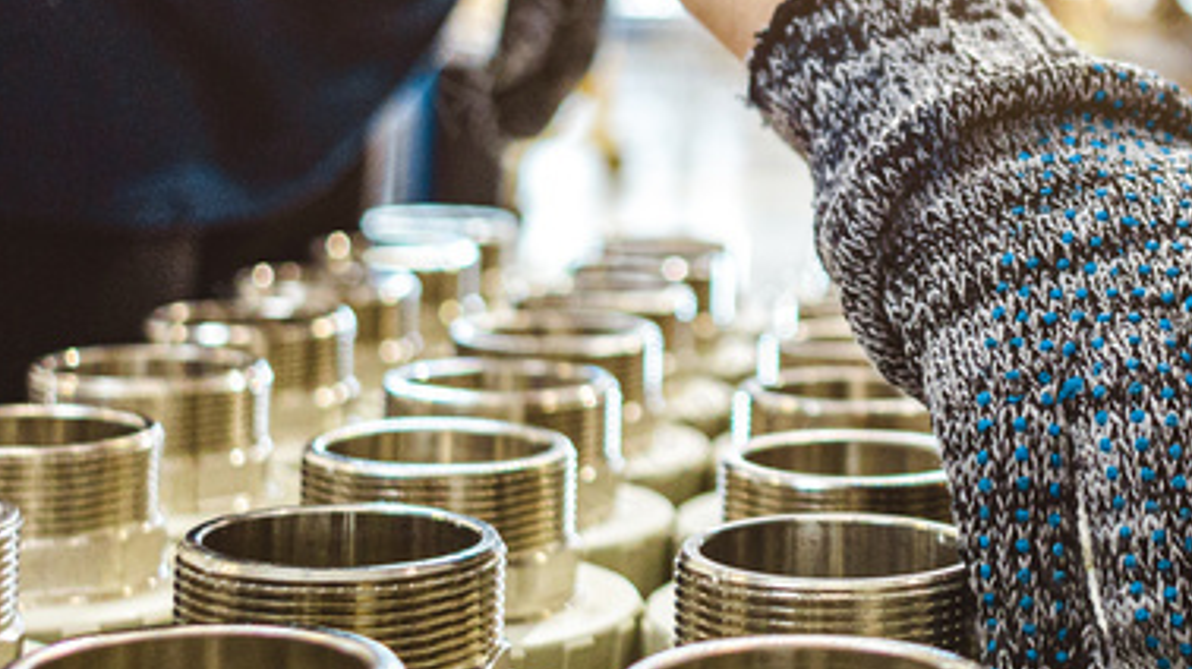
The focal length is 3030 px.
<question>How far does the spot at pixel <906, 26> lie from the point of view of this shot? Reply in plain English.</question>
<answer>Depth: 60.0 cm.</answer>
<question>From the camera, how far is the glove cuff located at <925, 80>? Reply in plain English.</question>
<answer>Its depth is about 59.1 cm.</answer>
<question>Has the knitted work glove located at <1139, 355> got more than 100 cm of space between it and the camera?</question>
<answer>no</answer>
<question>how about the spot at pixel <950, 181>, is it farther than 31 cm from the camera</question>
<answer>yes</answer>
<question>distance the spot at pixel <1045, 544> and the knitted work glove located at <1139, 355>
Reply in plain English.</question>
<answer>roughly 3.8 cm</answer>
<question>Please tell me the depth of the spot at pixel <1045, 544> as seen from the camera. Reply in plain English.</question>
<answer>That's 53.4 cm.</answer>
